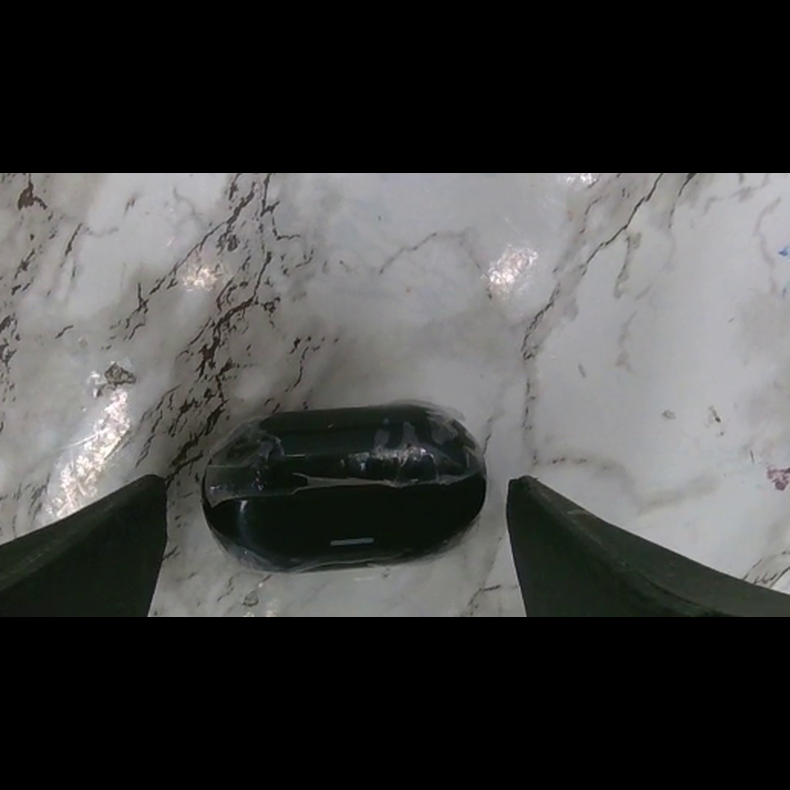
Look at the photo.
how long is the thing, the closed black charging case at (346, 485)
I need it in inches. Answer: about 2.6 inches
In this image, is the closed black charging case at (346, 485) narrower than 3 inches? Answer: yes
